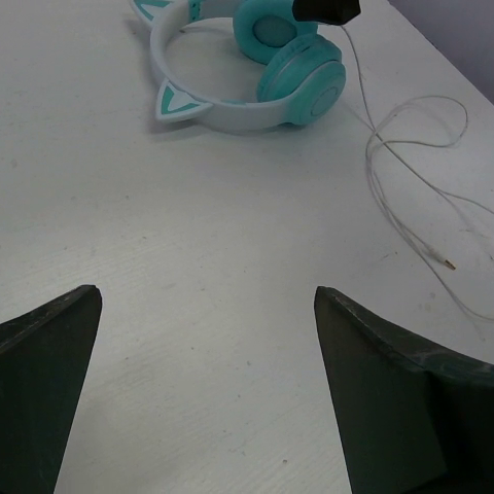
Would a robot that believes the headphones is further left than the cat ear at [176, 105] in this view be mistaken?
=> Yes
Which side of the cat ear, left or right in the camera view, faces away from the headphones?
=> Left
